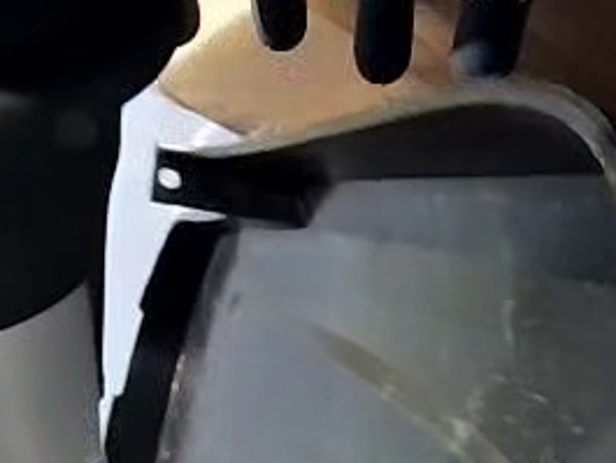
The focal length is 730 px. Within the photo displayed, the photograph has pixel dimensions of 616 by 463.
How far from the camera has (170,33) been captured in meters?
0.067

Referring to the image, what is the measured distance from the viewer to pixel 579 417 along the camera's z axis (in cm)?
14.0

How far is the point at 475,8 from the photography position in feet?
0.477

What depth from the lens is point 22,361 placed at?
0.077 metres

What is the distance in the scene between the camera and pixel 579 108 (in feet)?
0.300

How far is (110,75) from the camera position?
6.2 cm

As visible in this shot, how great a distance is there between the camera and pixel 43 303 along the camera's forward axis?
0.074 metres
